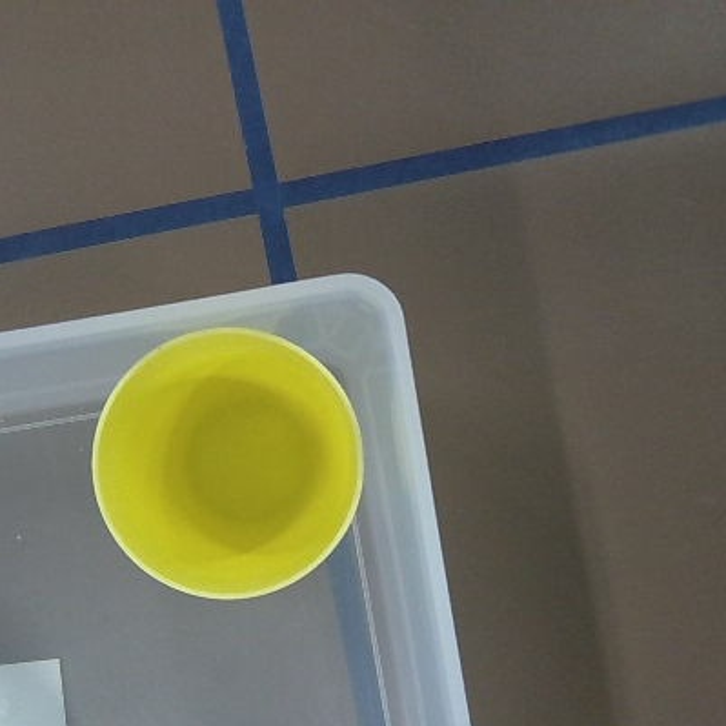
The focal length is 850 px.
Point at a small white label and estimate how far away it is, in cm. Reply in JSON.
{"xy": [4, 708], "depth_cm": 31.8}
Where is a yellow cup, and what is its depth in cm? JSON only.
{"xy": [226, 453], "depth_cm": 30.1}
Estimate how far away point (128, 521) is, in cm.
25.3
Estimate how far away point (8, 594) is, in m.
0.32
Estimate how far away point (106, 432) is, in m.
0.24
